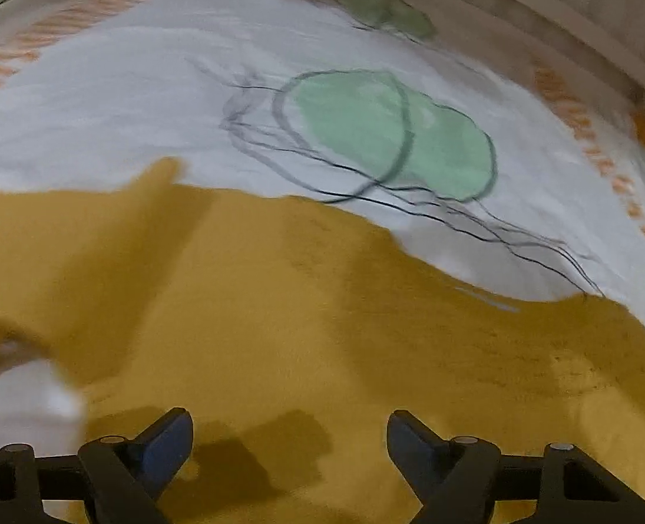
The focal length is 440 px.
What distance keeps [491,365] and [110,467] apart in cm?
20.8

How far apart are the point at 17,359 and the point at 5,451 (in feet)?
0.315

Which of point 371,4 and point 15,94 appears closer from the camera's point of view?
point 15,94

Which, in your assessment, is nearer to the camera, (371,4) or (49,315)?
(49,315)

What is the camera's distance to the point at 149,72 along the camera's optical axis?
1.233 ft

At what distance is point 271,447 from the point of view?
0.526ft

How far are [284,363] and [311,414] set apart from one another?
2.7 cm

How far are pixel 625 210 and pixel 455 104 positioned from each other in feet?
0.938

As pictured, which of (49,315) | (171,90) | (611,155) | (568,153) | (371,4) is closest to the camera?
(49,315)

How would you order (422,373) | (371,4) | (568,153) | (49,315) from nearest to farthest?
(49,315), (422,373), (568,153), (371,4)

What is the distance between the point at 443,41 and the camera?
2.558ft

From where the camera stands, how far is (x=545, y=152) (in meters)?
0.525

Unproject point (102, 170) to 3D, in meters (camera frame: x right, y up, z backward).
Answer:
(-0.140, 0.063, -0.254)

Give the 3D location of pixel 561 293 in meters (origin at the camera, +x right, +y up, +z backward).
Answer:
(0.183, -0.019, -0.300)

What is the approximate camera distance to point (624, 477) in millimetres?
193

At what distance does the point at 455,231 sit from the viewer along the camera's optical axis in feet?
1.040

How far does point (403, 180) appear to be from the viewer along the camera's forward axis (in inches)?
13.86

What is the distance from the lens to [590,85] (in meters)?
0.978

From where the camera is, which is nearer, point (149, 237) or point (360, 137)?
point (149, 237)

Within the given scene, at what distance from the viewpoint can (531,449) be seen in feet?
0.643

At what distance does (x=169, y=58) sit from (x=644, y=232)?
0.624 m

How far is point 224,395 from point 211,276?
2.60 inches

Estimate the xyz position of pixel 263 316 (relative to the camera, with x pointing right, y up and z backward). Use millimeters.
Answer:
(-28, -25, -206)
